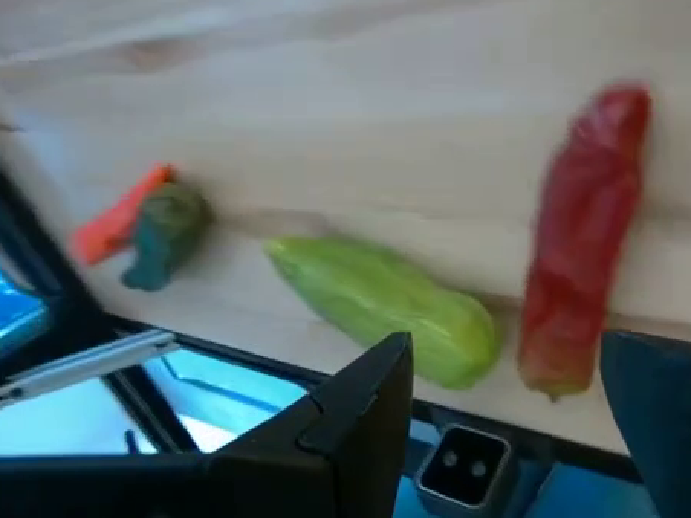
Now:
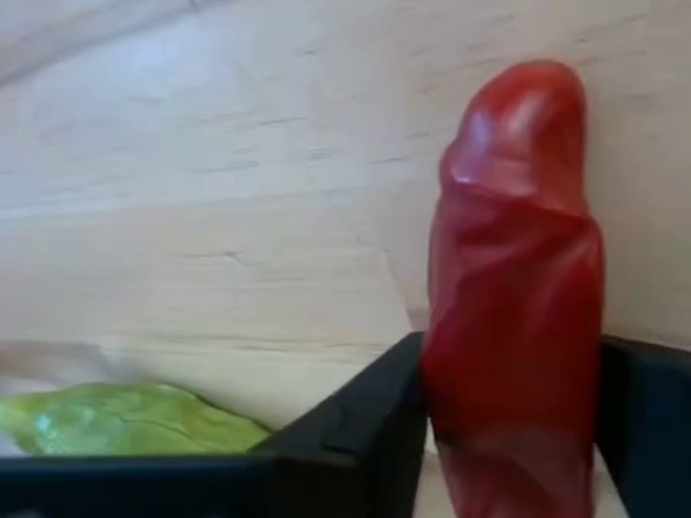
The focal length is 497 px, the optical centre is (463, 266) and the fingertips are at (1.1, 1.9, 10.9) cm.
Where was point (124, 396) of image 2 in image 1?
[348, 247]
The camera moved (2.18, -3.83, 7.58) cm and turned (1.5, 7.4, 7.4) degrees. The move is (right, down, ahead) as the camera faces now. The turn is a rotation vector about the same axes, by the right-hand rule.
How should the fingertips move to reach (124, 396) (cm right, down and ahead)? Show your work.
Match in image 1: (348, 247)
Lens distortion: small
Corrected for the turn = (348, 247) rotated by (-1.5, -7.4, -7.4) degrees = (277, 279)
Parallax in x = 277 - 124 = 153 px
Pixels from centre = 277 - 463 = -186 px
Depth = (focal length * move right - pixels from centre * move ahead) / parallax = (497 * 2.18 - (-186) * 7.58) / 153 = (1083.46 - (-1409.88)) / 153 = 2493.34 / 153 = 16.3 cm
Right of the camera ≈ -11.3 cm
Down from the camera ≈ 4.3 cm
From the fingertips = (right, down, depth) - fingertips = (-11.3, 4.3, 16.3) - (1.1, 1.9, 10.9) = (-12.4, 2.4, 5.4) cm
Between the fingers? no
